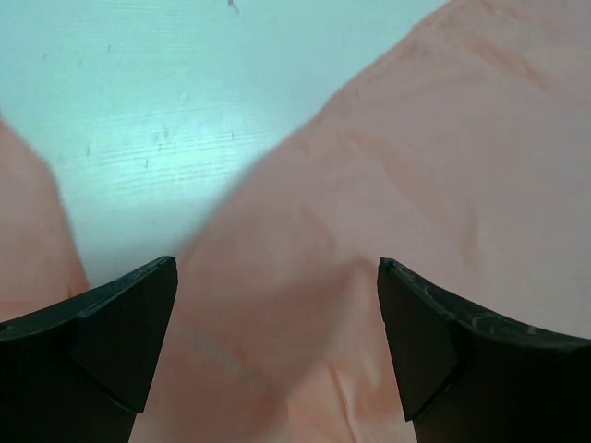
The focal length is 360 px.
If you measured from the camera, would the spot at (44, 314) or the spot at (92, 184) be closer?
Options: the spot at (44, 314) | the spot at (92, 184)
the spot at (44, 314)
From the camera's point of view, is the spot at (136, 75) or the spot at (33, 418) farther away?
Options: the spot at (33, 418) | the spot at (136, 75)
the spot at (136, 75)
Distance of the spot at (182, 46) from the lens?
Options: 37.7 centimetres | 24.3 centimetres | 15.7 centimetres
24.3 centimetres
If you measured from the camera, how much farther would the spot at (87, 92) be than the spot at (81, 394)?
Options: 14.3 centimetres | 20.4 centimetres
14.3 centimetres
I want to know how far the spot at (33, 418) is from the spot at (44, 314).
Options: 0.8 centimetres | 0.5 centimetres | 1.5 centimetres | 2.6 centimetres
2.6 centimetres
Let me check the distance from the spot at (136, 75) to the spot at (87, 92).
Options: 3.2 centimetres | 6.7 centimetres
3.2 centimetres
